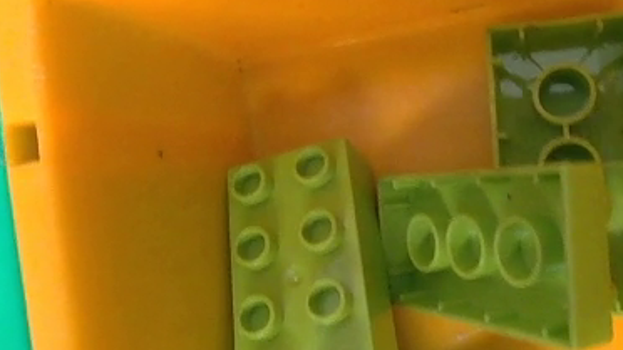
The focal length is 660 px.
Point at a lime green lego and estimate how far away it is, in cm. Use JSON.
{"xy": [503, 248], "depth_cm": 13.2}
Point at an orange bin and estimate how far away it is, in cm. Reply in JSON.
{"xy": [183, 39], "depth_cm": 14.3}
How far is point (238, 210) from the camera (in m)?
0.155
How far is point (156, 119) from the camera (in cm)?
13.6
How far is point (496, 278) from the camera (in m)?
0.137
